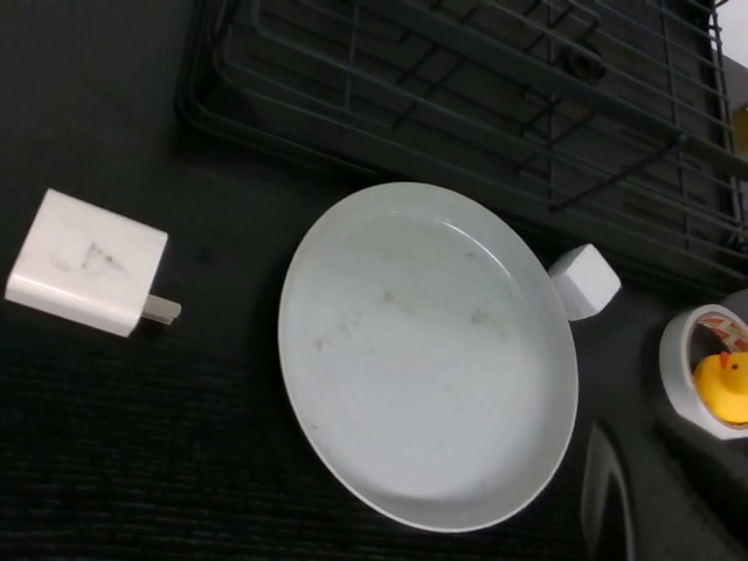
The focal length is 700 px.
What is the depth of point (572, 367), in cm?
44.3
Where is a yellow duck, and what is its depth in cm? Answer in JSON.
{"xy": [713, 374], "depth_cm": 48.9}
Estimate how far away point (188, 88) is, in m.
0.393
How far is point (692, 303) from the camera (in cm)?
53.9
